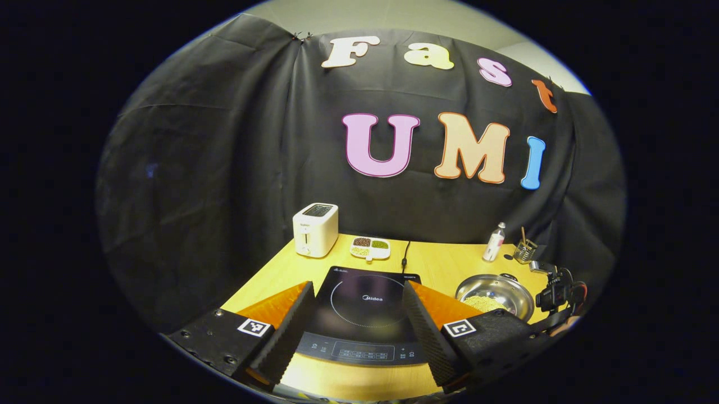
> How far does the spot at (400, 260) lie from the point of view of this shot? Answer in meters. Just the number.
0.626
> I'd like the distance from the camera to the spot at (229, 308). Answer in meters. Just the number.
0.292
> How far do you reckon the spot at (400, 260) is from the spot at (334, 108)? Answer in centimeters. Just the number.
75.3
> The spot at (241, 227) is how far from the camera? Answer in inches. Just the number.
24.9
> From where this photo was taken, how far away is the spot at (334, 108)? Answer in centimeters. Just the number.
66.4
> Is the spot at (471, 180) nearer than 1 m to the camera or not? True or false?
True
